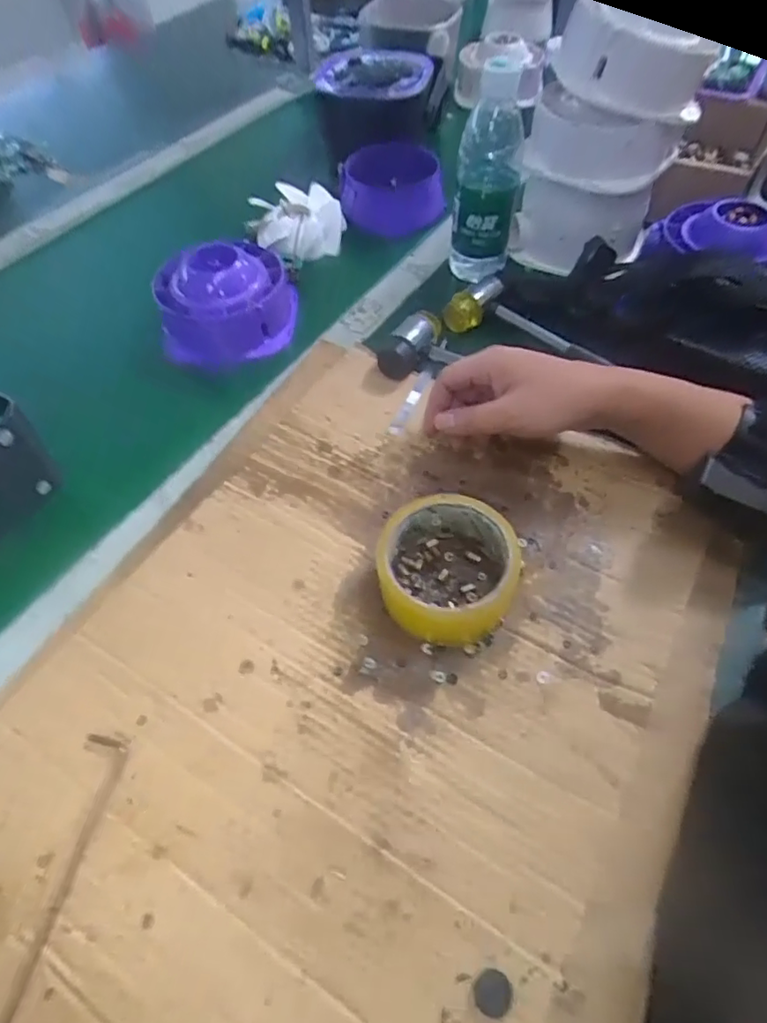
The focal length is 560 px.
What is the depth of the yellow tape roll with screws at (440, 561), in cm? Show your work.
Opposite edges: (449, 494), (449, 647)
Physical span ≈ 10.3 cm
Span in pixels = 647 − 494 = 153 px
Depth = focal length × physical span / span in pixels = 560 × 10.3 / 153 = 37.7 cm
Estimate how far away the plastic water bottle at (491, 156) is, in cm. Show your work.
Opposite edges: (498, 55), (478, 282)
Physical span ≈ 21.5 cm
Span in pixels = √((498 − 478)² + (282 − 55)²) = 228 px
Depth = focal length × physical span / span in pixels = 560 × 21.5 / 228 = 52.8 cm
